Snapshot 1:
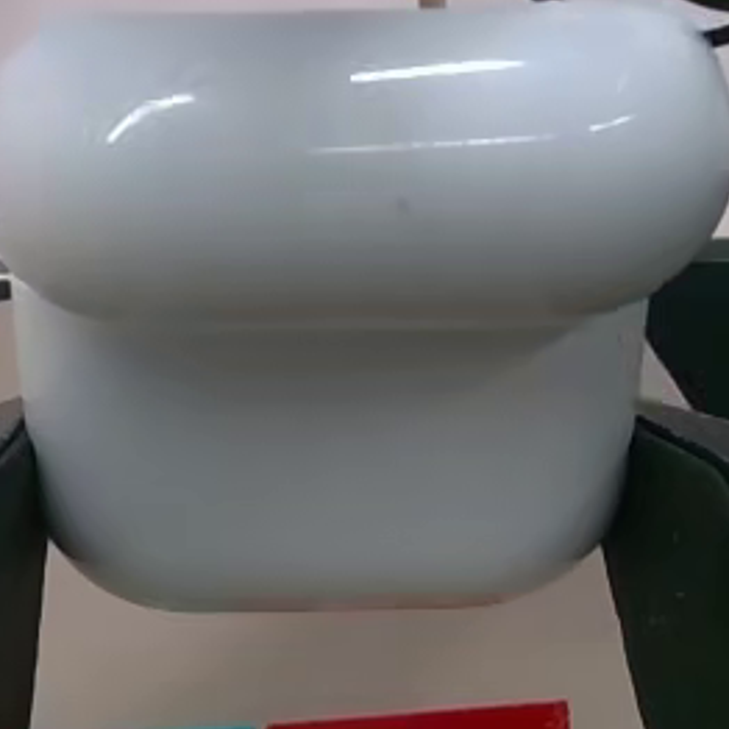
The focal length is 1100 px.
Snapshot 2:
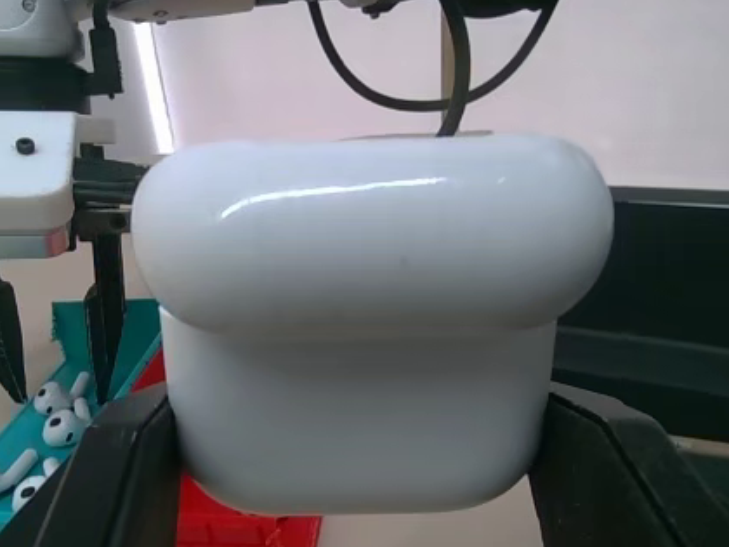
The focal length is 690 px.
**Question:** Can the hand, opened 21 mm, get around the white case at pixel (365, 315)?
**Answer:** No

